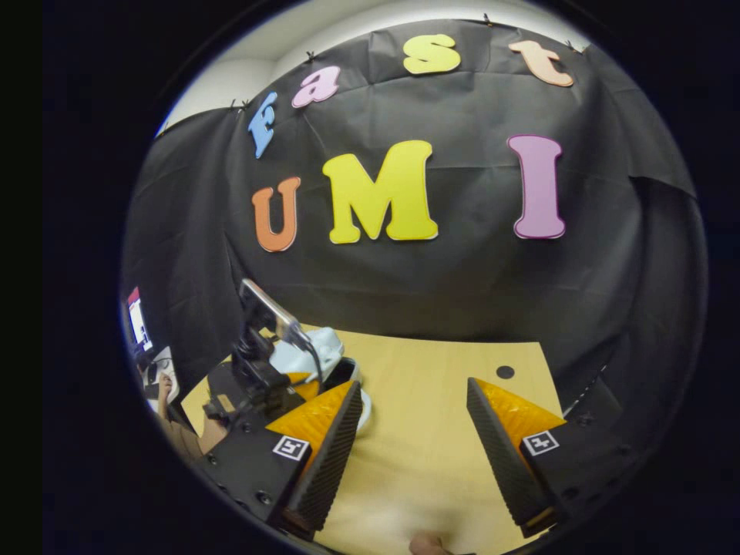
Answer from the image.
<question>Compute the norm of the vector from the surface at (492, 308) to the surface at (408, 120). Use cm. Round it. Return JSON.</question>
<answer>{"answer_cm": 71}</answer>
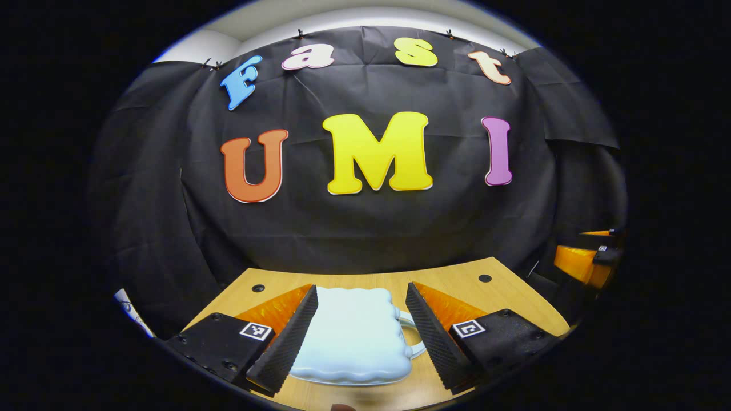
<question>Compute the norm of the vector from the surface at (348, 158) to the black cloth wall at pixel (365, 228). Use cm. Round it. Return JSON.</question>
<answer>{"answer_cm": 26}</answer>
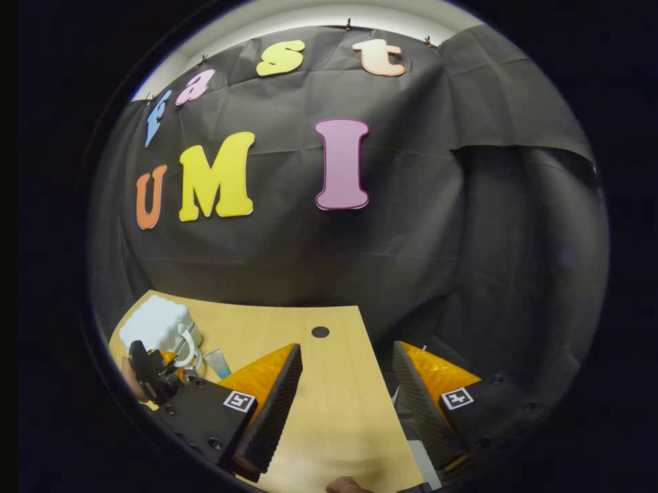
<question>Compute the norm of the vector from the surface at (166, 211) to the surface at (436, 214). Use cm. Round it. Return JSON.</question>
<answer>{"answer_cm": 105}</answer>
